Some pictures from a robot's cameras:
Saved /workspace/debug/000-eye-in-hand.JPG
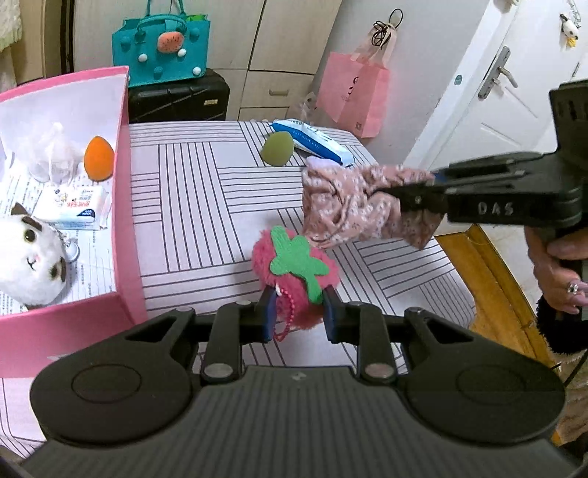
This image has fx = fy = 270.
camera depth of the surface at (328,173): 18.0 cm
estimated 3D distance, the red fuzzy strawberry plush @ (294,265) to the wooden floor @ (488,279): 173.7 cm
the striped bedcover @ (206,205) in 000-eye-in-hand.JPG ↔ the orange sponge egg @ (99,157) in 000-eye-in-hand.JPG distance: 13.7 cm
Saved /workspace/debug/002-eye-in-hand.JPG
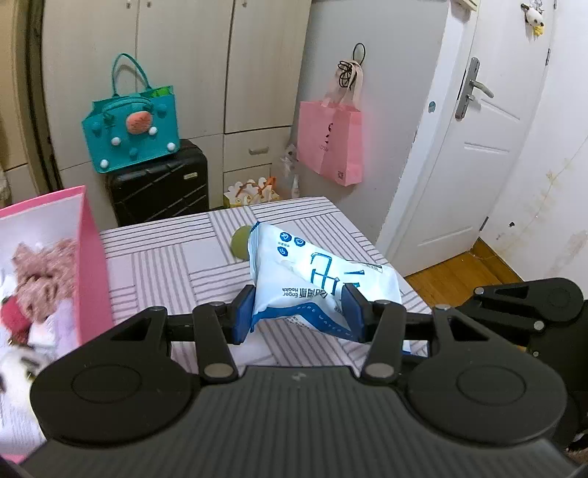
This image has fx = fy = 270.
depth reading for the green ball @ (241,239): 34.8 cm
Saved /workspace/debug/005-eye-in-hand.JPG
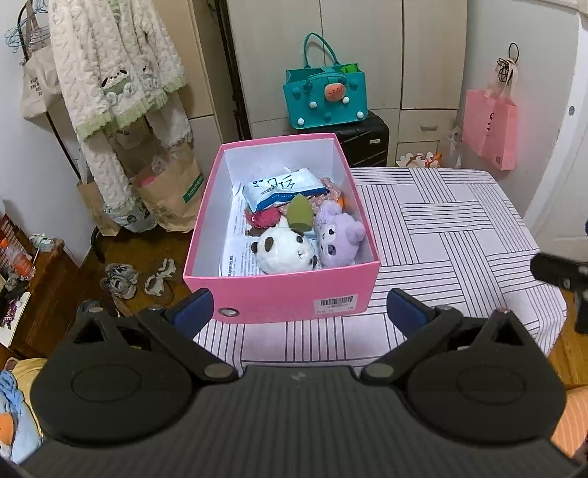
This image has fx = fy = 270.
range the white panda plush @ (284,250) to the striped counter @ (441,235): 27.2 cm
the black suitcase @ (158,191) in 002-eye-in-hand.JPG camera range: 81.4 cm
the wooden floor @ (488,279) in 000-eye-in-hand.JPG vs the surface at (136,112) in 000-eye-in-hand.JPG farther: The wooden floor @ (488,279) in 000-eye-in-hand.JPG
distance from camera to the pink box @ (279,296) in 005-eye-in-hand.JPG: 28.9 cm
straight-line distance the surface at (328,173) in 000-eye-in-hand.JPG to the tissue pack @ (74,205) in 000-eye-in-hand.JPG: 23.5 cm
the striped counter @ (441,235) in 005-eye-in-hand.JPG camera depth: 42.1 cm
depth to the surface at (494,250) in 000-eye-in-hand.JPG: 141.4 cm
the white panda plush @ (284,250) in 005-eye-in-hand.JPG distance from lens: 34.3 cm
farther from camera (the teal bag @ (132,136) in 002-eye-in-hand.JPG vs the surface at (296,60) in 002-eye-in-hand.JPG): The surface at (296,60) in 002-eye-in-hand.JPG
